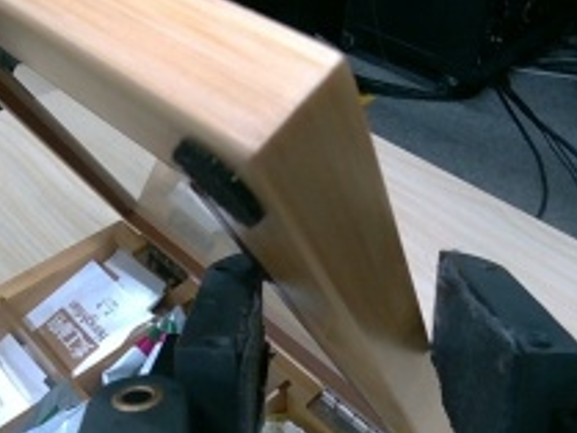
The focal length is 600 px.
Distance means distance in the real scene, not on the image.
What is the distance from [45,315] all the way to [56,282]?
0.062 ft

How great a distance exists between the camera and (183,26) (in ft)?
0.209

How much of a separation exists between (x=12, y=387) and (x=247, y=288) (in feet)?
0.831

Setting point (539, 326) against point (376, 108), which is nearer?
point (539, 326)

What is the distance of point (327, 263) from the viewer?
0.071m

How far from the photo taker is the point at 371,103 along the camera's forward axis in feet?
5.928

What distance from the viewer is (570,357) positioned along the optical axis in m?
0.069

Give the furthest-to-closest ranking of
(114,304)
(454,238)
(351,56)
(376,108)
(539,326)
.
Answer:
(351,56)
(376,108)
(454,238)
(114,304)
(539,326)

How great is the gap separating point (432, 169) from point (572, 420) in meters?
0.465

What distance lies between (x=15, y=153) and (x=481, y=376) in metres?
0.529

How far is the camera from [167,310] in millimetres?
314

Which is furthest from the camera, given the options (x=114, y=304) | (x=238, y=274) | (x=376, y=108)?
(x=376, y=108)

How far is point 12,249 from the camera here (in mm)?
441

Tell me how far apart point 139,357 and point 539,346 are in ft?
0.782

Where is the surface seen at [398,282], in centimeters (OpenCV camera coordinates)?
(1.6, 1.0, 8.7)

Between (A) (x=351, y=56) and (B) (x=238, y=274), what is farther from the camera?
(A) (x=351, y=56)

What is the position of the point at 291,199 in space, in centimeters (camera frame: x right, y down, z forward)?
(0.0, -0.2, 6.1)

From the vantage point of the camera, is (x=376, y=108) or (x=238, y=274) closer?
(x=238, y=274)

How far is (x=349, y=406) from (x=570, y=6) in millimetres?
2096

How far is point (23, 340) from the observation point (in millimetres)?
309

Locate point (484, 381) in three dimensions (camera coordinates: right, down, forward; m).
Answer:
(0.027, 0.022, 0.079)

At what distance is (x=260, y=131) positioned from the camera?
5.4 cm

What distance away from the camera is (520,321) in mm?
76
